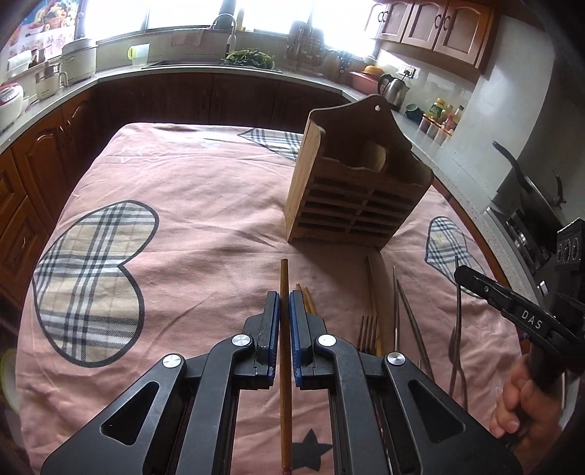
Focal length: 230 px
Is the camera closer to the point at (426, 287) than to the point at (190, 293)? Reply YES or NO. NO
i need the depth for the point at (400, 105)
(Unit: centimeters) Round it. About 112cm.
The point at (426, 287) to the point at (319, 215), how far in centimeters? Round it. Somewhere around 20cm.
The point at (246, 274): more than 40cm from the lens or not? Reply YES or NO. NO
i need the depth for the point at (218, 211)
(Unit: centimeters) Round it. Somewhere near 28cm.
The point at (218, 211) to the point at (246, 274), how far in centimeters? Round it. Approximately 10cm.
From where this photo was taken, how far away is the point at (356, 140) in centimeters? Round it. Close to 23cm.
